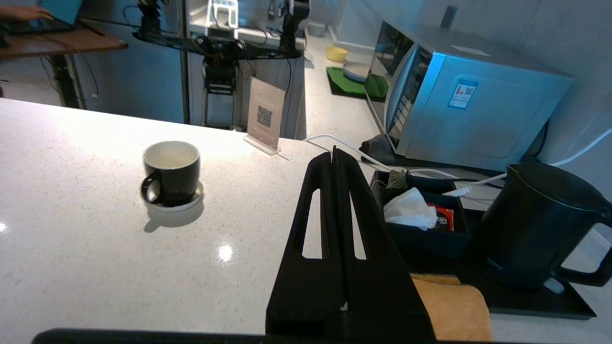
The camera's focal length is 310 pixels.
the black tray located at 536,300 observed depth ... 50.5 centimeters
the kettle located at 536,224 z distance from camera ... 46.9 centimeters
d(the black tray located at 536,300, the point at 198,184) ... 62.8 centimeters
